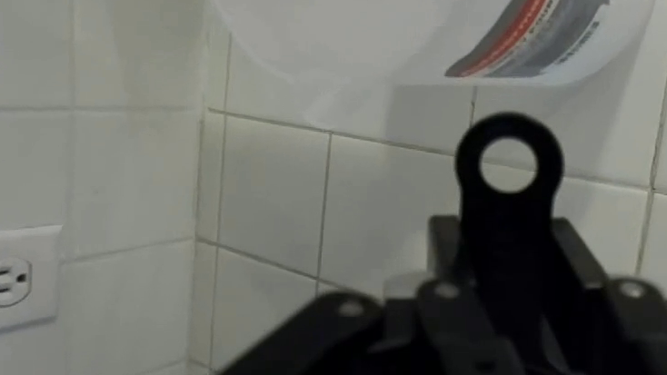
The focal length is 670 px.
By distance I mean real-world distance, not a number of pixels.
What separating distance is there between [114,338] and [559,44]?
16.71 inches

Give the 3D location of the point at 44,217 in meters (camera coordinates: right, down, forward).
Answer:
(-0.201, 0.021, 0.484)

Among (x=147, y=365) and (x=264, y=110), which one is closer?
(x=264, y=110)

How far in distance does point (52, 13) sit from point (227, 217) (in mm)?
204

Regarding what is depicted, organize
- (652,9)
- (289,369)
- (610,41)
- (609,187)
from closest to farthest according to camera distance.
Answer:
(289,369), (610,41), (652,9), (609,187)

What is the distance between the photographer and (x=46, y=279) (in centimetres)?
49.0

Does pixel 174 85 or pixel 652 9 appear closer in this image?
pixel 652 9

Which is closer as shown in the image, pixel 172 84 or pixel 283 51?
pixel 283 51

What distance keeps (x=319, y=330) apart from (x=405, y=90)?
0.348 m

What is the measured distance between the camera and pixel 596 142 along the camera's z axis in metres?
0.365

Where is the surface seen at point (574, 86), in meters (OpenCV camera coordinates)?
(0.138, -0.058, 0.371)

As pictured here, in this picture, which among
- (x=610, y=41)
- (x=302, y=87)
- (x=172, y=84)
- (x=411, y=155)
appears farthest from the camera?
(x=172, y=84)

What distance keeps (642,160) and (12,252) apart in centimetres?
40.3

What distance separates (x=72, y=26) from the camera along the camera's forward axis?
475 millimetres

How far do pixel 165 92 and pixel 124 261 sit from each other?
0.457 feet

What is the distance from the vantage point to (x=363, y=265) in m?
0.479

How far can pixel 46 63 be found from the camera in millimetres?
466

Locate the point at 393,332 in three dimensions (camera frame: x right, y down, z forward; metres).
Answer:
(0.011, 0.027, 0.121)

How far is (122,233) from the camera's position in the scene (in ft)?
1.762

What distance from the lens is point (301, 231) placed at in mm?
515

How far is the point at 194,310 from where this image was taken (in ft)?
1.981

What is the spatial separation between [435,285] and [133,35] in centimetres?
44.2

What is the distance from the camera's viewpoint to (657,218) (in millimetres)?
348
